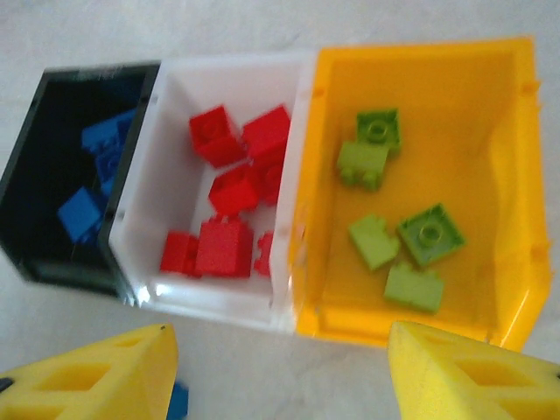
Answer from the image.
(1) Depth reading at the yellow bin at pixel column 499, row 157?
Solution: 20.0cm
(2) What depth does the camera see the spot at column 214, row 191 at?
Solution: 25.3cm
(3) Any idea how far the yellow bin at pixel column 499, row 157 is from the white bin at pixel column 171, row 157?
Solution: 22.0cm
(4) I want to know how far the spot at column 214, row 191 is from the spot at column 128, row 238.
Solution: 6.7cm
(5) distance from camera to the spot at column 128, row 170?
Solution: 23.6cm
